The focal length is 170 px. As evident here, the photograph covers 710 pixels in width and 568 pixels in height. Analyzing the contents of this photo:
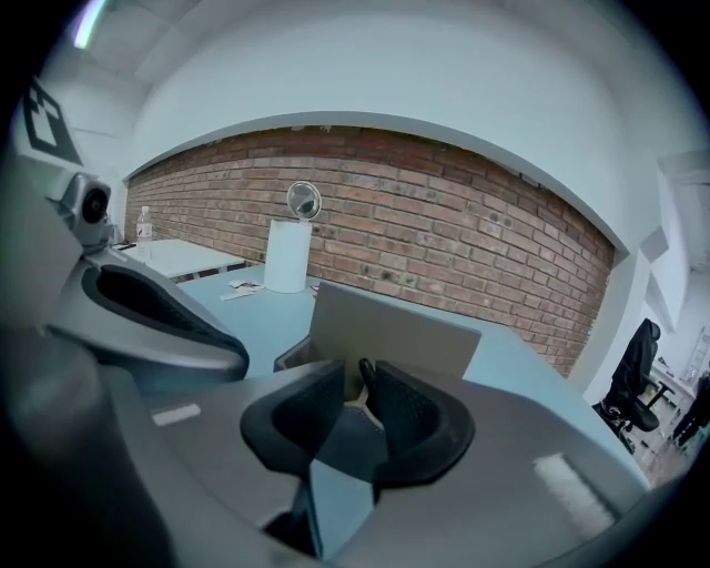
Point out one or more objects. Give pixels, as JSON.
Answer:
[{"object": "pen", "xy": [364, 372]}]

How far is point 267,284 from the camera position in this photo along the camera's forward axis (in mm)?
485

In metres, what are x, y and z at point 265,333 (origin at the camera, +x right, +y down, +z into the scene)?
(-0.176, 0.100, 0.293)

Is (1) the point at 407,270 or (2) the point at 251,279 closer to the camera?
(2) the point at 251,279

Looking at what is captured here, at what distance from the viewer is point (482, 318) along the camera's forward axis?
0.627 meters

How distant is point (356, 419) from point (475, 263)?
0.704 metres

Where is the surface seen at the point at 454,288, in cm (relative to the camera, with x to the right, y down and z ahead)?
(39.7, 3.0, 62.6)

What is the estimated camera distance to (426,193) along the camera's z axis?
1.876 feet

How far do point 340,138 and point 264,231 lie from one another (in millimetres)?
537

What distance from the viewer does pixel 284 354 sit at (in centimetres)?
13.5

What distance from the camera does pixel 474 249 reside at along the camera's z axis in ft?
1.905

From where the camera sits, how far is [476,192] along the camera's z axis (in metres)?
0.532

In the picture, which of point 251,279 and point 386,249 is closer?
point 251,279

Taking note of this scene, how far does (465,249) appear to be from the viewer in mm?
587

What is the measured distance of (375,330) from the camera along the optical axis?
145mm

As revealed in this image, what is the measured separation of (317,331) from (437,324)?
0.370 ft

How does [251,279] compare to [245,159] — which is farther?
[245,159]

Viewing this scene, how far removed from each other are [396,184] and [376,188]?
78 mm
